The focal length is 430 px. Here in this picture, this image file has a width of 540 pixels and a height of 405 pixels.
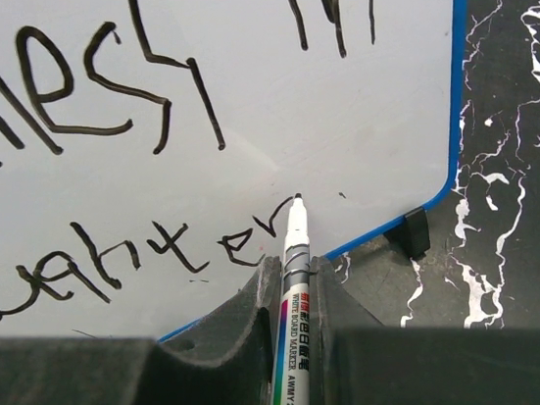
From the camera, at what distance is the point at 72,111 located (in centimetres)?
14.7

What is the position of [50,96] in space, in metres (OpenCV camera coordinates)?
(-0.068, -0.033, 0.142)

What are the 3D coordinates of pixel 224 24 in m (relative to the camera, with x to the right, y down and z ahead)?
(-0.015, -0.060, 0.146)

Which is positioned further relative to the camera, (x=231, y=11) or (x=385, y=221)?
(x=385, y=221)

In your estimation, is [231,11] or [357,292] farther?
[357,292]

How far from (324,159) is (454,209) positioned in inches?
4.70

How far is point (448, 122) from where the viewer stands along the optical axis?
8.25 inches

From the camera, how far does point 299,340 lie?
11.1 centimetres

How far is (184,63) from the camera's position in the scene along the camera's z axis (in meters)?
0.150

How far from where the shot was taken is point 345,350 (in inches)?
1.56

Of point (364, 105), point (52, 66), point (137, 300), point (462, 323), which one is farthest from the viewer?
point (462, 323)

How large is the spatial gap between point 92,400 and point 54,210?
5.91 inches

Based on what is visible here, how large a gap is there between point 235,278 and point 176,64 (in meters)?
0.113

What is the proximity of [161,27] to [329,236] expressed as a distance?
132 millimetres

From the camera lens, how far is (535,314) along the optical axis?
0.225 metres

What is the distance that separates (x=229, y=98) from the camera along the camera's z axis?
0.533ft

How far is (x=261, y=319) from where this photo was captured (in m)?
0.091

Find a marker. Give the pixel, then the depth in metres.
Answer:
(295, 236), 0.162 metres
